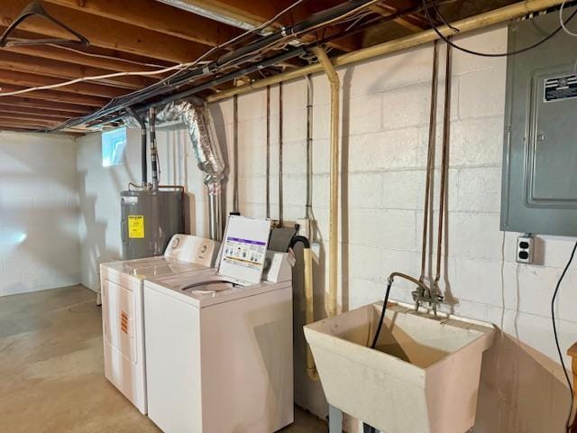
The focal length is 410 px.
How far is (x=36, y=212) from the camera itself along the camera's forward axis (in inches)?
216

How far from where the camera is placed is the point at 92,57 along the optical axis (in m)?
2.45

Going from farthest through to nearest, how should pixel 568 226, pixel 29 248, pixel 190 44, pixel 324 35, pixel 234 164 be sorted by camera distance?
pixel 29 248 → pixel 234 164 → pixel 190 44 → pixel 324 35 → pixel 568 226

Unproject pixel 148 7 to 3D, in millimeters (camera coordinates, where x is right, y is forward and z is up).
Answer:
(-665, 1945, 989)

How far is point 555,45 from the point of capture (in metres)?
1.48

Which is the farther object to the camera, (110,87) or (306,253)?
(110,87)

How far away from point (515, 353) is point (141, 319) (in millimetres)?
2042

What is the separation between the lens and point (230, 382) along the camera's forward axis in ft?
7.24

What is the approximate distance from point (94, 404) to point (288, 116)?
2.32 m

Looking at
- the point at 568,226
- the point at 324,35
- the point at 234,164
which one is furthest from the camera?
the point at 234,164

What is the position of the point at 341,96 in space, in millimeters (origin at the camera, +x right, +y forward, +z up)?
(302, 2348, 689)

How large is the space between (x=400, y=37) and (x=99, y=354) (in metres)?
3.36

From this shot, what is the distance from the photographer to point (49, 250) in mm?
5621

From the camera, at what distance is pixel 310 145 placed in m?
2.52

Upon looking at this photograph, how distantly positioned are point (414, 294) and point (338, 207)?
2.20 feet

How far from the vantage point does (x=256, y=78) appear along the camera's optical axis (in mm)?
2799

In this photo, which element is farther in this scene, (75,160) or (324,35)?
(75,160)

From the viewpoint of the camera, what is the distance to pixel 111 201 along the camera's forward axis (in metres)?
5.00

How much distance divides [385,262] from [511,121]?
3.03 ft

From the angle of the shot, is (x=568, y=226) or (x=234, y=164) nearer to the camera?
(x=568, y=226)

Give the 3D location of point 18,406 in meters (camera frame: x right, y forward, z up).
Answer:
(-1.80, 2.74, -1.27)

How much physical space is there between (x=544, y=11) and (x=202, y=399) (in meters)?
2.26

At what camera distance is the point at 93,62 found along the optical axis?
2479mm
